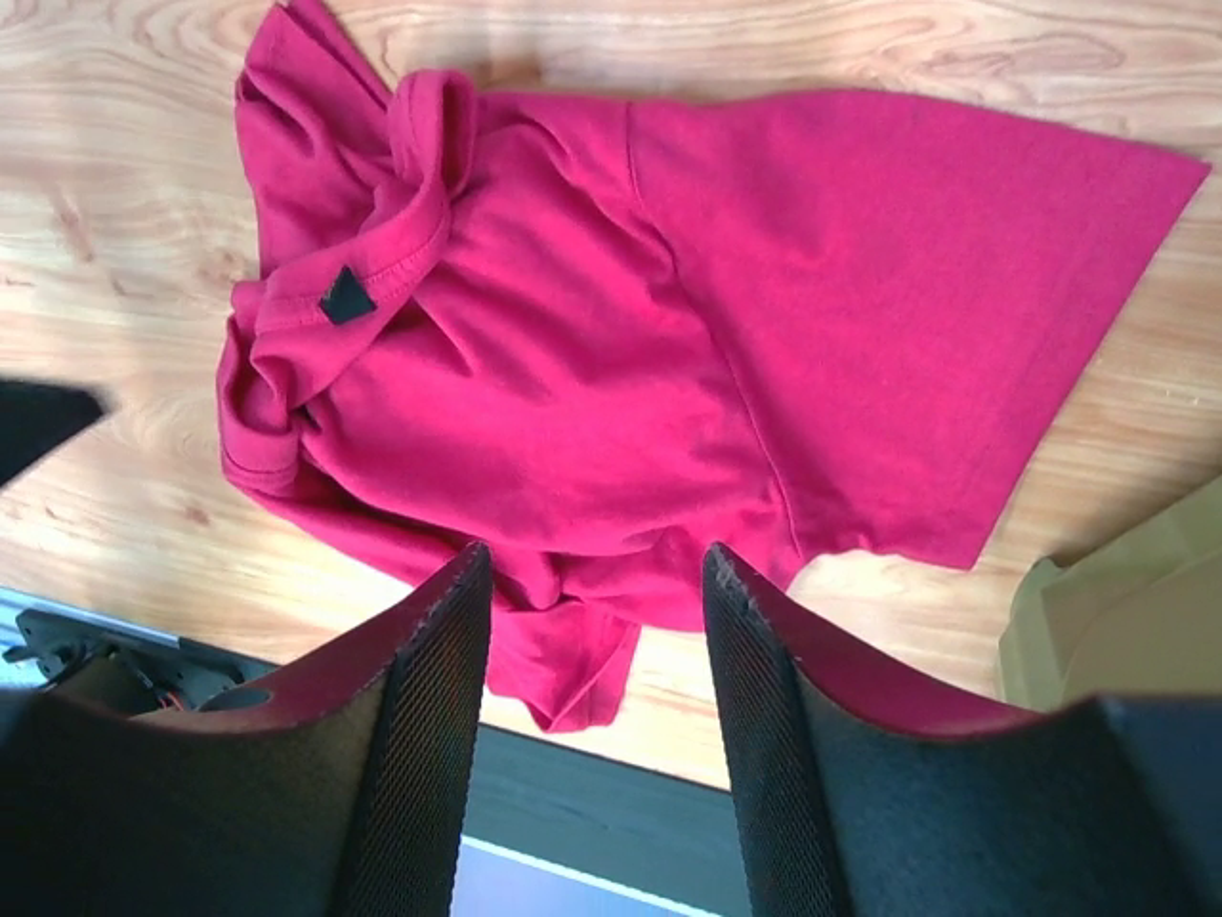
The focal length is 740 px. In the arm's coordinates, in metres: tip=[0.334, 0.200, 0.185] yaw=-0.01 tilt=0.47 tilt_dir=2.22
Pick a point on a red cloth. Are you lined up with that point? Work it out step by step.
Red cloth: at (791, 329)
Where the gripper would land: (725, 314)
Error right in the image ≈ 0.025 m
Error up in the image ≈ -0.004 m
Image right, in the arm's axes = (cos(yaw), sin(yaw)) = (cos(-0.01), sin(-0.01)) = (1.000, -0.010)
Image up, in the arm's axes = (-sin(yaw), cos(yaw)) = (0.010, 1.000)
Move = error right × image right + error up × image up = 0.025 × (1.000, -0.010) + (-0.004) × (0.010, 1.000) = (0.025, -0.004) m
Target = tip + move = (0.334, 0.200) + (0.025, -0.004) = (0.359, 0.196) m
Length of the move = √(0.025² + (-0.004)²) = 0.025 m
Lined up (within 0.02 m)? 0.025 ≥ 0.02, so no
